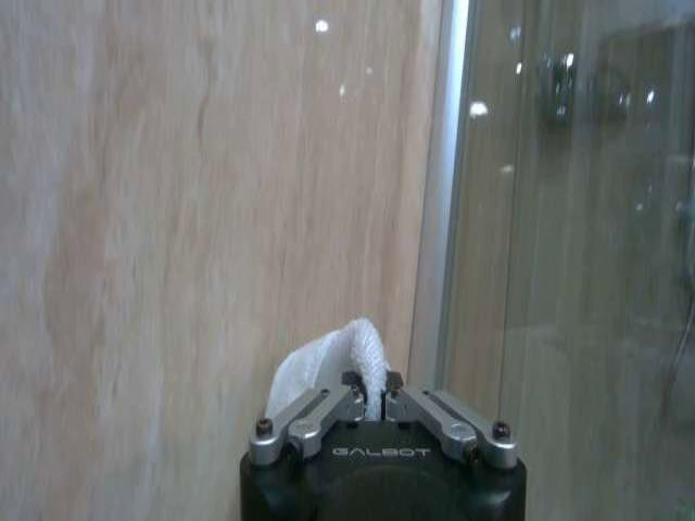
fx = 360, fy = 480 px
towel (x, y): (x=326, y=364)
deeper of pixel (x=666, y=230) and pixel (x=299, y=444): pixel (x=666, y=230)
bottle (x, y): No bottle in this image
